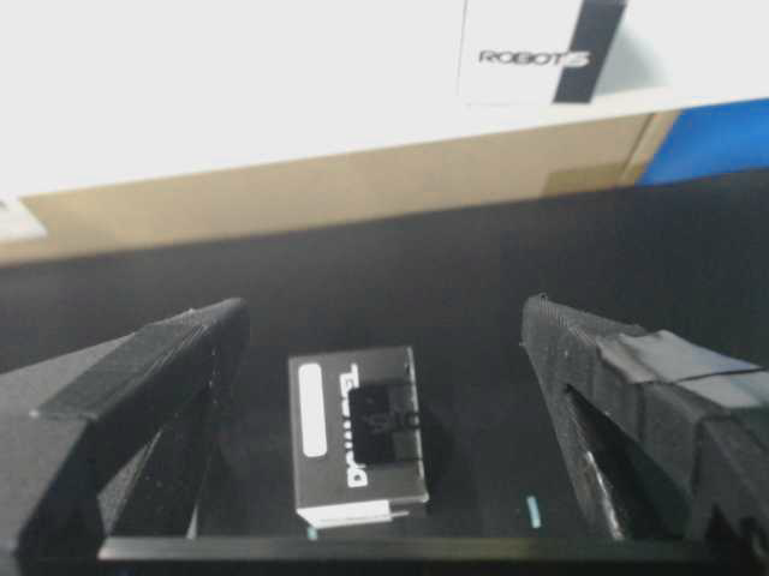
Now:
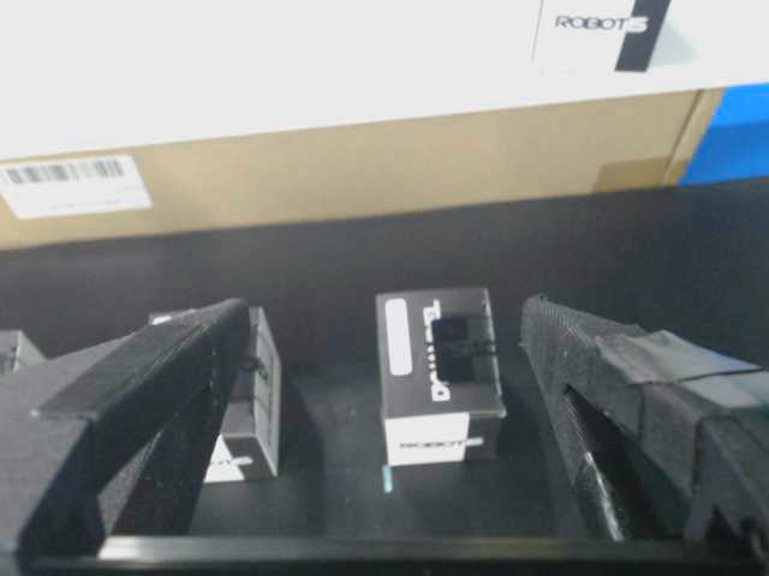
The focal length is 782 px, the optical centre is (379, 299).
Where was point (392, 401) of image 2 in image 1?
[304, 487]
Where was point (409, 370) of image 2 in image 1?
[323, 450]
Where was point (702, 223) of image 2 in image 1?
[659, 232]
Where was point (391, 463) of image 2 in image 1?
[315, 526]
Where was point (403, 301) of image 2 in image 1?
[317, 366]
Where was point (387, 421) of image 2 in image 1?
[300, 508]
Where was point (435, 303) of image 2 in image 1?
[353, 367]
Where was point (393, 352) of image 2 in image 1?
[306, 427]
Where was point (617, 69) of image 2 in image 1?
[554, 101]
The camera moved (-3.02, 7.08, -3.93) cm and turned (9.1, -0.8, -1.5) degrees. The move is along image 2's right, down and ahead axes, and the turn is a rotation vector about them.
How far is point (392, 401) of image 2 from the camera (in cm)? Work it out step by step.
In image 1: (304, 487)
Lens distortion: small
Without the rotation = (304, 487) rotated by (-9.1, 0.8, 1.5) degrees = (305, 622)
Disparity in y = 622 - 401 = 221 px
Pixels from centre = 622 - 299 = 323 px
Depth = (focal length * move down - pixels from centre * move ahead) / disparity = (782 * 7.08 - 323 * (-3.93)) / 221 = (5536.56 - (-1269.39)) / 221 = 6805.95 / 221 = 30.8 cm
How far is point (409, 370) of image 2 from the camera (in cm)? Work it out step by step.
In image 1: (323, 450)
Lens distortion: small
Without the rotation = (323, 450) rotated by (-9.1, 0.8, 1.5) degrees = (326, 582)
Disparity in y = 582 - 370 = 212 px
Pixels from centre = 582 - 299 = 283 px
Depth = (focal length * move down - pixels from centre * move ahead) / disparity = (782 * 7.08 - 283 * (-3.93)) / 212 = (5536.56 - (-1112.19)) / 212 = 6648.75 / 212 = 31.4 cm
